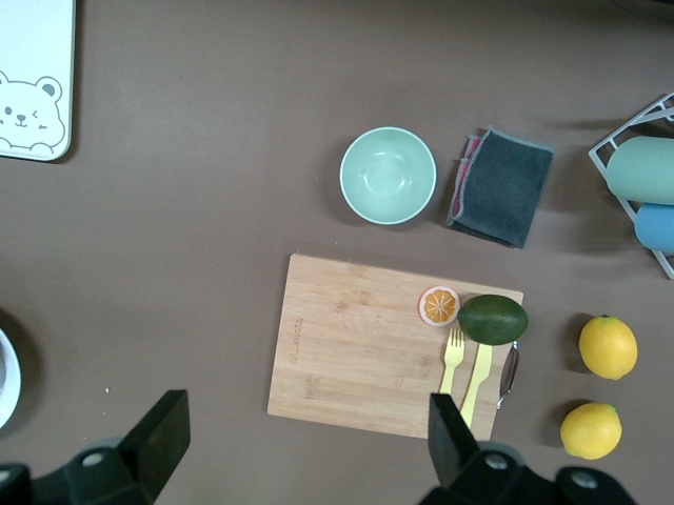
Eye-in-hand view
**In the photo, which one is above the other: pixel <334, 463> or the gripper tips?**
The gripper tips appear above pixel <334, 463> in the photo.

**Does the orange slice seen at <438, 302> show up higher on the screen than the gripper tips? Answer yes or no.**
Yes.

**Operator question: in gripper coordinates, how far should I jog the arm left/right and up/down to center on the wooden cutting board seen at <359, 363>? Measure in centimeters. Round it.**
To line the gripper up with the wooden cutting board seen at <359, 363> in its own frame, it should move 4 centimeters to the right and 14 centimeters down.

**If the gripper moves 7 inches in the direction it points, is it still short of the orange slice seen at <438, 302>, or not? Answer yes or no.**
Yes

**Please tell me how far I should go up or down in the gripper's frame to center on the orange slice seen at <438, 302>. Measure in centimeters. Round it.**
For the arm to point straight at the orange slice seen at <438, 302>, its up/down shift in the gripper's own frame is 5 centimeters down.

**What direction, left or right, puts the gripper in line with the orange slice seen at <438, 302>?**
It's right for the orange slice seen at <438, 302>.

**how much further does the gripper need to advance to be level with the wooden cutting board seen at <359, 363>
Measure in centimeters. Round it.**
Close to 40 centimeters.

